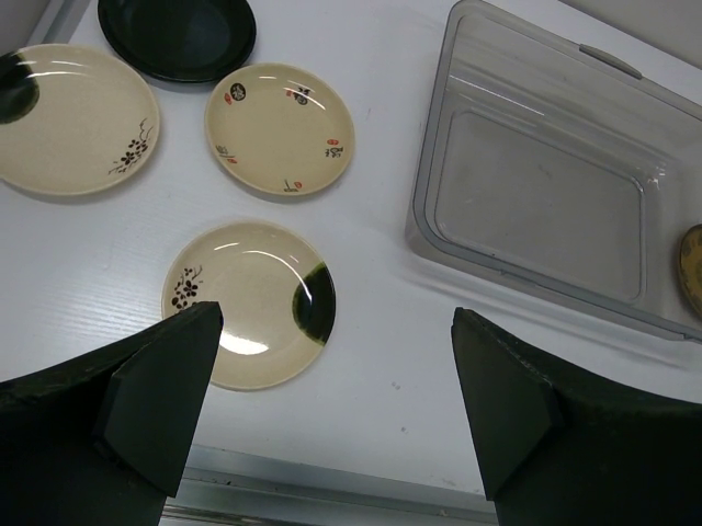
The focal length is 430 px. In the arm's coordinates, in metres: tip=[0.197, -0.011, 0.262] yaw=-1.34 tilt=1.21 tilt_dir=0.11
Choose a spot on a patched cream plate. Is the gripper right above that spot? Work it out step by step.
Patched cream plate: at (250, 304)
Spot straight below the gripper: (258, 367)
Error right in the picture ≈ -0.012 m
Error up in the picture ≈ 0.057 m
Picture right, in the arm's axes = (cos(yaw), sin(yaw)) = (cos(-1.34), sin(-1.34)) = (0.229, -0.973)
Picture up, in the arm's axes = (-sin(yaw), cos(yaw)) = (0.973, 0.229)
Move = error right * picture right + error up * picture up = -0.012 * (0.229, -0.973) + 0.057 * (0.973, 0.229) = (0.053, 0.025) m
New position = tip + move = (0.197, -0.011) + (0.053, 0.025) = (0.250, 0.014) m
Length of the move = sqrt(0.053^2 + 0.025^2) = 0.059 m
Lined up (within 0.02 m)? 0.059 >= 0.02, so no
